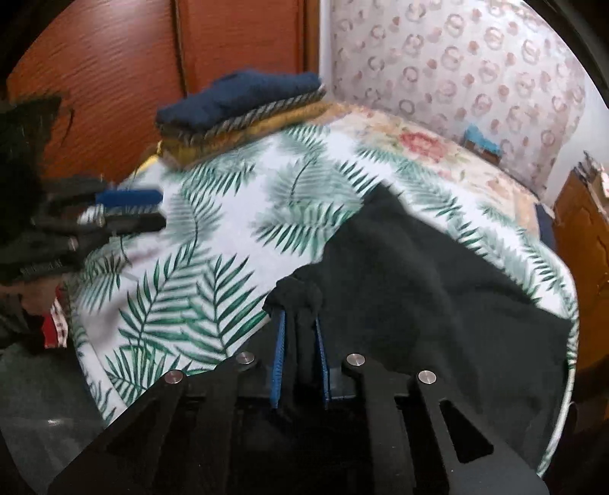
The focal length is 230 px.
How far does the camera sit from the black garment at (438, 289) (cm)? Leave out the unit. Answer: 14
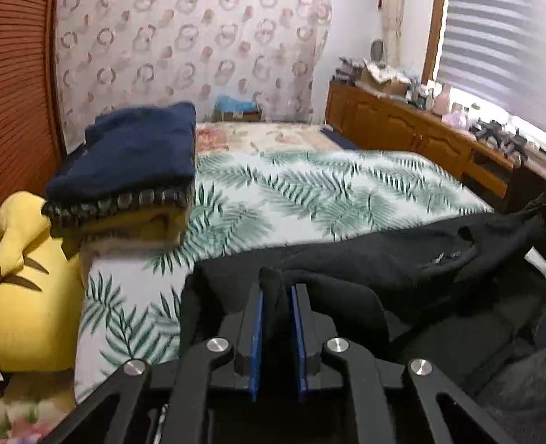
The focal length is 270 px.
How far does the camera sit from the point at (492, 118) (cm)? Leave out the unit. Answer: 125
